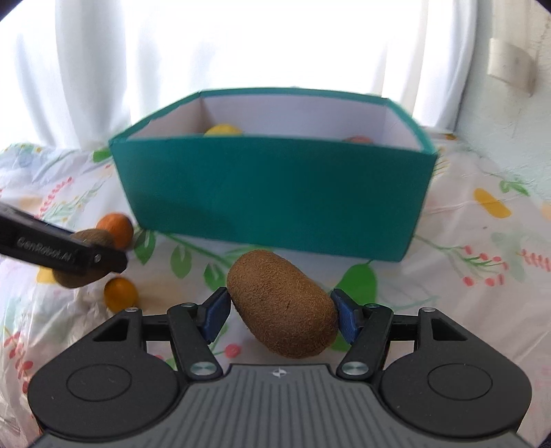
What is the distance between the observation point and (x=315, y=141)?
0.523ft

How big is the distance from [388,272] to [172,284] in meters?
0.19

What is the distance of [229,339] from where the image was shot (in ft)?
0.56

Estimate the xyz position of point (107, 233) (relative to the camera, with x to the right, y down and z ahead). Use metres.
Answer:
(-0.147, 0.001, 0.185)

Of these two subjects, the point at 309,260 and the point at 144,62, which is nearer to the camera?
the point at 309,260

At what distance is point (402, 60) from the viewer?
0.38 m

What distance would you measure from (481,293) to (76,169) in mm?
663

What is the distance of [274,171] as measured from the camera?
180mm

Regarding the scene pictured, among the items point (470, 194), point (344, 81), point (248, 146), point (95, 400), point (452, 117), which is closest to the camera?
point (95, 400)

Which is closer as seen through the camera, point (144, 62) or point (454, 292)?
point (454, 292)

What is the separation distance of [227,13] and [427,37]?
0.40 m

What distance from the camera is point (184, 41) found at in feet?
1.07

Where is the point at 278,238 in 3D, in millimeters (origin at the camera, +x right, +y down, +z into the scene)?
(-1, 6, 226)

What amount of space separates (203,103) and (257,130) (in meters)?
0.10

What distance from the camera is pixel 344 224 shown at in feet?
0.66

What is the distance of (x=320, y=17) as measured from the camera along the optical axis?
0.33m

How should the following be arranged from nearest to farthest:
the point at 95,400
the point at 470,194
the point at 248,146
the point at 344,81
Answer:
the point at 95,400 < the point at 248,146 < the point at 470,194 < the point at 344,81

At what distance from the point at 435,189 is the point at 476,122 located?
1.077 feet

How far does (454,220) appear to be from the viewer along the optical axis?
0.26 meters

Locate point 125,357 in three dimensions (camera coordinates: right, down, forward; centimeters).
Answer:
(-4.1, 3.3, 5.3)

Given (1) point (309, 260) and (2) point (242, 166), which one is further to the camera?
(1) point (309, 260)

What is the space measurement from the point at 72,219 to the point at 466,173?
63.3cm

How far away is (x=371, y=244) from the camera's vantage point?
211 mm
